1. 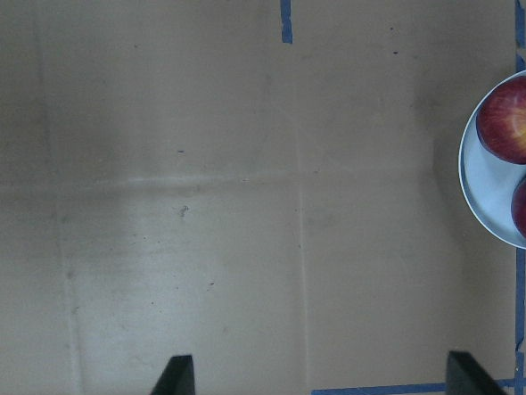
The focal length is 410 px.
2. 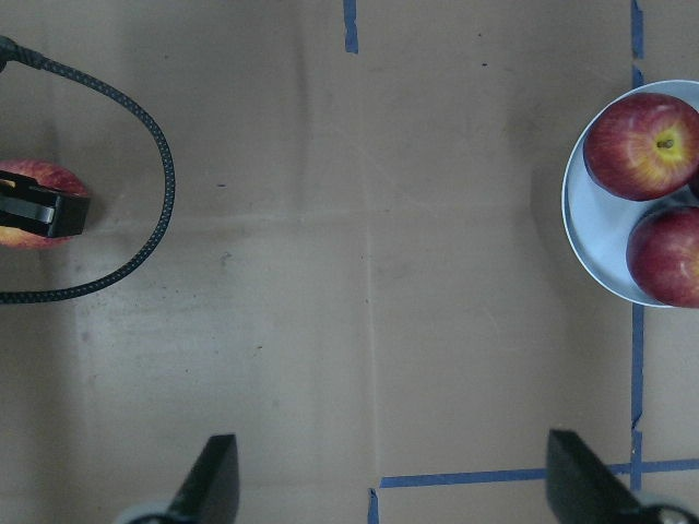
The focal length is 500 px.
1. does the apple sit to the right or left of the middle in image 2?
right
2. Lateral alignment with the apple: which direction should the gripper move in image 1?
right
